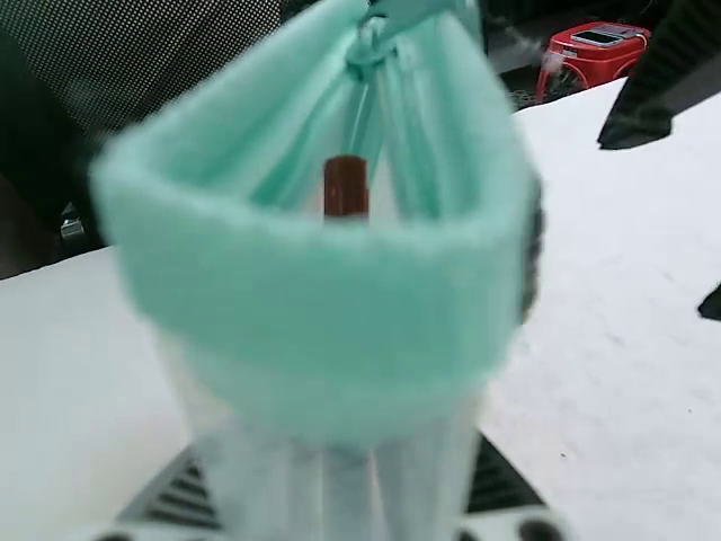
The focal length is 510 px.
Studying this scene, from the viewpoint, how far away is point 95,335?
36.0cm

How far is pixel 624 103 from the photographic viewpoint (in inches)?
5.57

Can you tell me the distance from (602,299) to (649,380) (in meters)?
0.063

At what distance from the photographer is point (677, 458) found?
232mm

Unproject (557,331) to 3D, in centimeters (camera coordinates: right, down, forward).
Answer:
(11.5, 3.5, 30.1)

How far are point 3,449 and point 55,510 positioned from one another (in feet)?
0.212

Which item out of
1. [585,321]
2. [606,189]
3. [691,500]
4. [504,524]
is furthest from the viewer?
[606,189]

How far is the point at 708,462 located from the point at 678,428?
0.019 m

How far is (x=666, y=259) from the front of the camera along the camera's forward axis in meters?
0.334

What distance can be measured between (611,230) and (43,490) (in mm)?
389

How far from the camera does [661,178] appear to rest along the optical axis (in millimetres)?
406

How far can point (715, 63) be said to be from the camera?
11.7 centimetres

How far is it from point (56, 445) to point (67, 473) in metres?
0.024

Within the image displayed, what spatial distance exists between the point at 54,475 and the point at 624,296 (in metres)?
0.344

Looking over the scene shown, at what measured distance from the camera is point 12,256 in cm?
108.4

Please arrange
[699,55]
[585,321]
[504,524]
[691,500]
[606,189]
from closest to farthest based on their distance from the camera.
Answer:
[504,524]
[699,55]
[691,500]
[585,321]
[606,189]

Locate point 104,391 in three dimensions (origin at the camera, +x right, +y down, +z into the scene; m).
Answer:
(-0.160, 0.074, 0.318)

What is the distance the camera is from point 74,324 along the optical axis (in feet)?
1.224

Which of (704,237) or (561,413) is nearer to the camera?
(561,413)

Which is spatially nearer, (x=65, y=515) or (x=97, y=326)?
(x=65, y=515)

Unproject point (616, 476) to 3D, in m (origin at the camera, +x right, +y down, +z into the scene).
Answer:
(0.115, 0.092, 0.230)

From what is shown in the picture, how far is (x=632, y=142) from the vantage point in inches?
5.84

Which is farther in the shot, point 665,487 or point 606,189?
point 606,189
